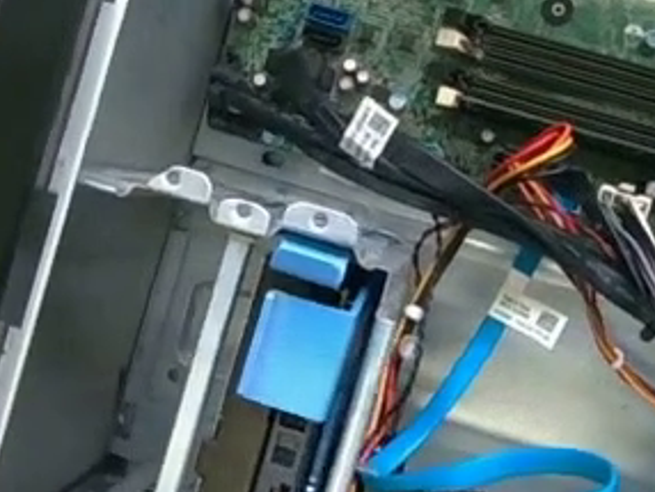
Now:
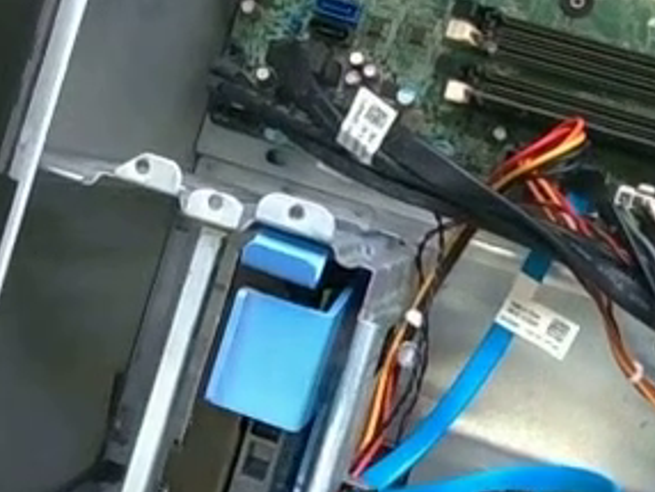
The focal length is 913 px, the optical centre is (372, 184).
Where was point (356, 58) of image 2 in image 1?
[349, 64]
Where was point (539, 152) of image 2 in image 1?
[530, 155]
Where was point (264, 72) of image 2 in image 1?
[260, 78]
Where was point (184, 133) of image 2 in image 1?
[182, 138]
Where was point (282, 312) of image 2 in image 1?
[309, 312]
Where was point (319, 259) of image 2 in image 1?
[341, 262]
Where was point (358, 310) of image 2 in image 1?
[375, 308]
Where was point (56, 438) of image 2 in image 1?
[69, 434]
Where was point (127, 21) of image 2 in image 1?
[139, 35]
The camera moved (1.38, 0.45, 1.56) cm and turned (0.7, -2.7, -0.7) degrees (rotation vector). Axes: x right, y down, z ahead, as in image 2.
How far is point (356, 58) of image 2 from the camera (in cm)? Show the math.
Same point in image 1: (349, 64)
Lens distortion: small
Without the rotation = (349, 64) rotated by (-0.7, 2.7, 0.7) degrees = (393, 75)
Parallax in x = 393 - 356 = 37 px
Pixels from centre = 393 - 372 = 21 px
Depth = (focal length * move right - pixels from centre * move ahead) / parallax = (913 * 1.38 - 21 * 1.56) / 37 = (1259.94 - 32.76) / 37 = 1227.18 / 37 = 33.2 cm
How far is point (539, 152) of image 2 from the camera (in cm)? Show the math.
Same point in image 1: (530, 155)
Lens distortion: small
Without the rotation = (530, 155) rotated by (-0.7, 2.7, 0.7) degrees = (575, 168)
Parallax in x = 575 - 539 = 36 px
Pixels from centre = 575 - 372 = 203 px
Depth = (focal length * move right - pixels from centre * move ahead) / parallax = (913 * 1.38 - 203 * 1.56) / 36 = (1259.94 - 316.68) / 36 = 943.26 / 36 = 26.2 cm
